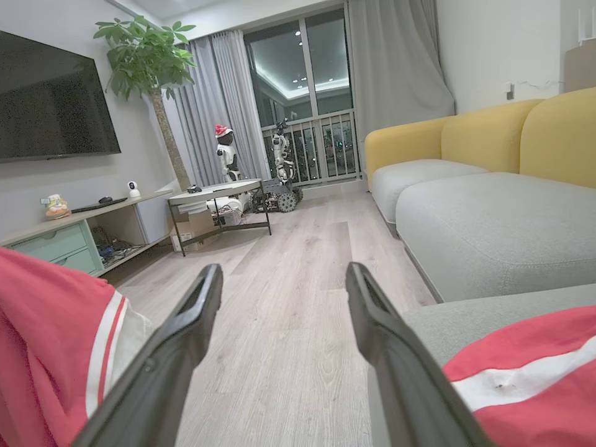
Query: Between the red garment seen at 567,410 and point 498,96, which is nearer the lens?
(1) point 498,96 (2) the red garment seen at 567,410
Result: 2
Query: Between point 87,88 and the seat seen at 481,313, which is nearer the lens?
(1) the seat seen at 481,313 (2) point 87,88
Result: 1
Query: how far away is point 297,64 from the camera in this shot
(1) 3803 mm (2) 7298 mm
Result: 1
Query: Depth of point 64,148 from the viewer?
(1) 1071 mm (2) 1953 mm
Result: 2
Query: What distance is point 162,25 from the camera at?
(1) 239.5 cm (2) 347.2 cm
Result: 2
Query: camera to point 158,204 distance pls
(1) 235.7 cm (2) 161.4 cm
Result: 1
